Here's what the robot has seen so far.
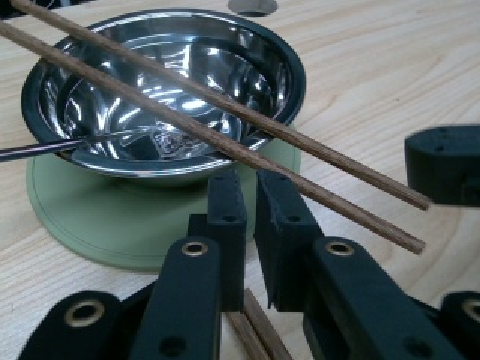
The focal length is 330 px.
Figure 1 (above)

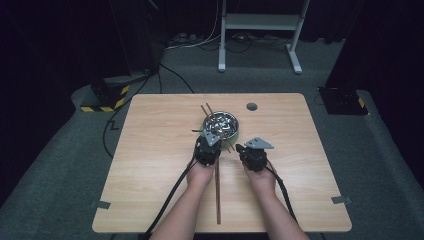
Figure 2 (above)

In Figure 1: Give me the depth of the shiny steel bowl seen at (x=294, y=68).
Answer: Its depth is about 16.6 cm.
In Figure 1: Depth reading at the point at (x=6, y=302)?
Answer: Roughly 13.5 cm.
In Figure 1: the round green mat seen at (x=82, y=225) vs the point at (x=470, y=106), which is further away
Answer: The point at (x=470, y=106) is deeper.
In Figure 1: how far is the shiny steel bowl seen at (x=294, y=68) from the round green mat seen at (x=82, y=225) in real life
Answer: My estimate is 13.2 cm.
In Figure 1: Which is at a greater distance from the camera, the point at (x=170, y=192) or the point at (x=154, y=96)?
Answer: My answer is the point at (x=154, y=96).
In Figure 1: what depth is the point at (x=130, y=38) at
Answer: The point at (x=130, y=38) sits about 19.6 cm away.
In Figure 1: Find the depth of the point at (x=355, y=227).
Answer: I'd say 17.1 cm.
